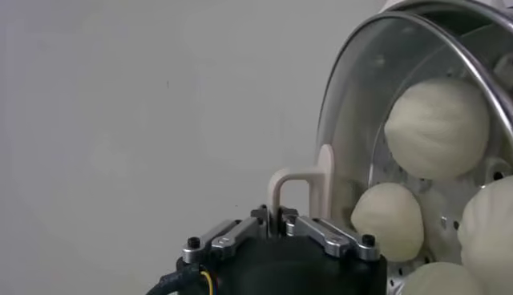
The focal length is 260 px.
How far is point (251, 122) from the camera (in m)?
0.478
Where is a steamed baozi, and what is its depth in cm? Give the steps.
Position in the image: (437, 124)
Opposite edges: (436, 78), (436, 179)
Span in the image = 179 - 78 = 101 px
Real span ≈ 7.2 cm
Distance = focal length × real span / span in the image = 260 × 7.2 / 101 = 18.5 cm
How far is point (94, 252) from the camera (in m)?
0.481
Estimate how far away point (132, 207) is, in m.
0.481
